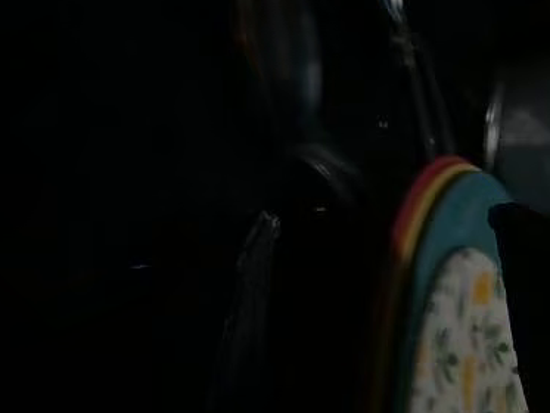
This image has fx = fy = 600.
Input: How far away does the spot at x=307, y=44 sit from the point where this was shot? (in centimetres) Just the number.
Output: 16.2
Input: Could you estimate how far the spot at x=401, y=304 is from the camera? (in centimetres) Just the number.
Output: 13.9
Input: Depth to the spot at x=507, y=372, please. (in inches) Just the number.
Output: 8.3
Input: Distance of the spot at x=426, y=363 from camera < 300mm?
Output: yep
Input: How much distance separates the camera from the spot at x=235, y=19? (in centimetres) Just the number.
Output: 13.7
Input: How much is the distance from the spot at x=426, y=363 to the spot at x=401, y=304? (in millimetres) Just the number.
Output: 24
